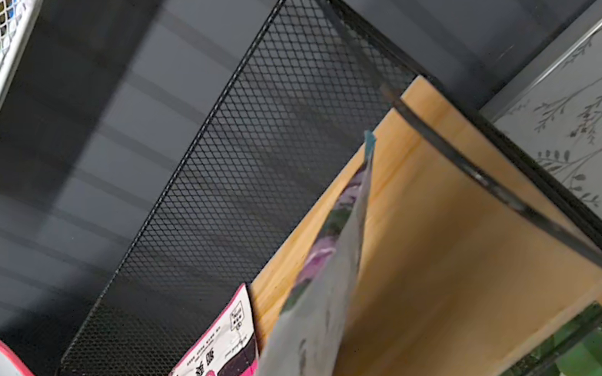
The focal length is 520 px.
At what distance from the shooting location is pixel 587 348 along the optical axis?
315 millimetres

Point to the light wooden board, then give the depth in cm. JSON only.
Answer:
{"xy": [458, 274], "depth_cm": 22.0}

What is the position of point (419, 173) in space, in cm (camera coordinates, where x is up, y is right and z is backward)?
(0.5, 5.6, -26.8)

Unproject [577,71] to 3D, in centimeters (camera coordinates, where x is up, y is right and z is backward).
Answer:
(7.6, 20.3, -43.8)

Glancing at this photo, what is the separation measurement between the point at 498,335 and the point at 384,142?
0.437 ft

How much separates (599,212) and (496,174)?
0.606 feet

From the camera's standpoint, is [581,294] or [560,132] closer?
[581,294]

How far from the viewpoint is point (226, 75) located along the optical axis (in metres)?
0.473

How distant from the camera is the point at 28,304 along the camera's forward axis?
23.60 inches

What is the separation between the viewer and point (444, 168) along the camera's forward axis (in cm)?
25.7

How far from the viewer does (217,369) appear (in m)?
0.328

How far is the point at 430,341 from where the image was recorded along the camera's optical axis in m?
0.215

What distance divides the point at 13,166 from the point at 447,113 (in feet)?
1.351

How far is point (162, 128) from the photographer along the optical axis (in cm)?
49.3

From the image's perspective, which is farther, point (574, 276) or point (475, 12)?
point (475, 12)

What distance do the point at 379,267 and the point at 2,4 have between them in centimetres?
24.1

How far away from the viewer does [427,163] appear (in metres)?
0.266

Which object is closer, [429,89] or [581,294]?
[581,294]
